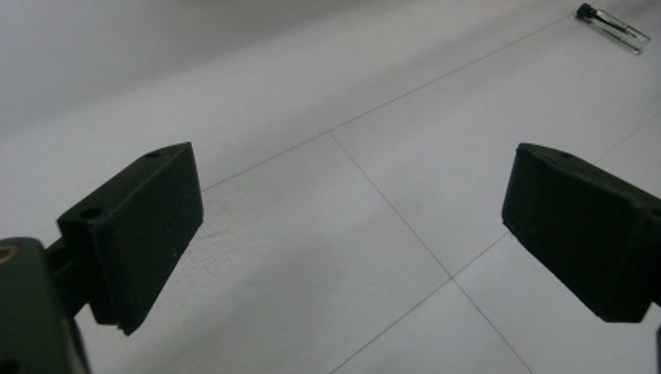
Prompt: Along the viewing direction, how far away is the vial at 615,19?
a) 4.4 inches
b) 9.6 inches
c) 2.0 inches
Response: b) 9.6 inches

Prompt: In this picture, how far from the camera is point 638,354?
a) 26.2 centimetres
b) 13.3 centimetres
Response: b) 13.3 centimetres

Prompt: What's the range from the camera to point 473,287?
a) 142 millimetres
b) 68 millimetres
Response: a) 142 millimetres

